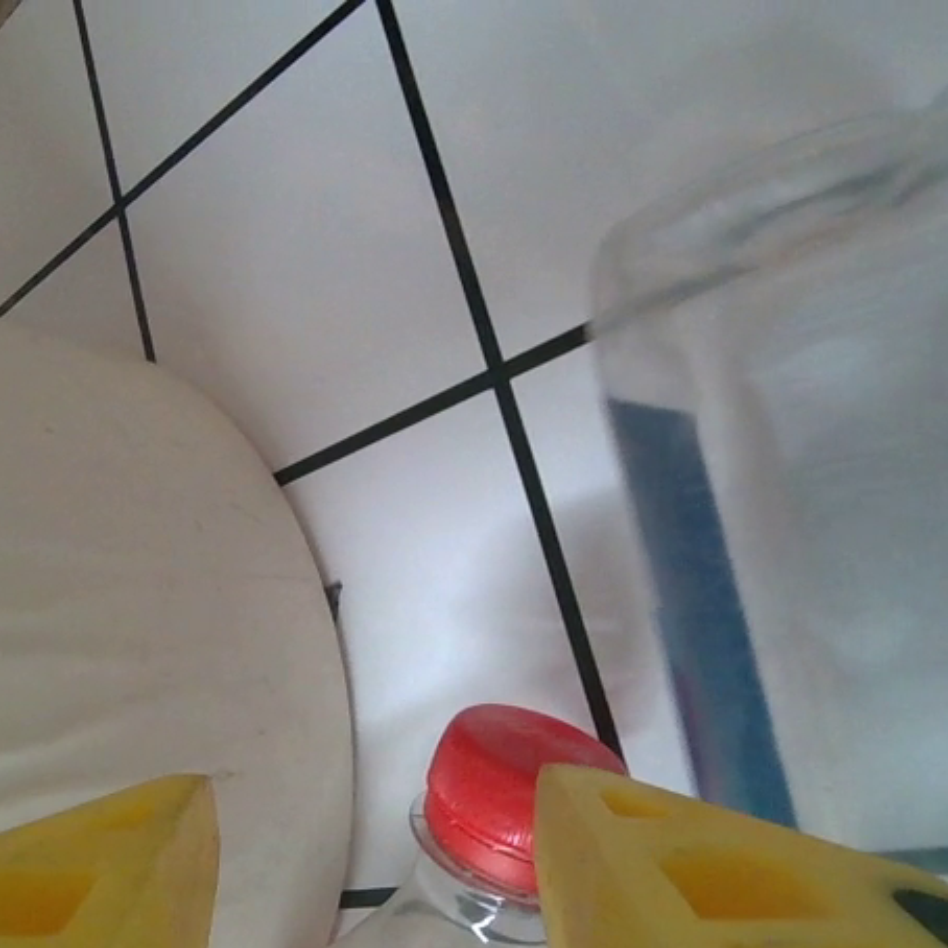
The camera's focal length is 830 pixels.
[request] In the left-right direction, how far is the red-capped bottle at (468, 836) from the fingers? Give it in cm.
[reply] 1.4 cm to the right
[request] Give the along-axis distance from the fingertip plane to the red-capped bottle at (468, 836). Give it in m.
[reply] 0.017 m
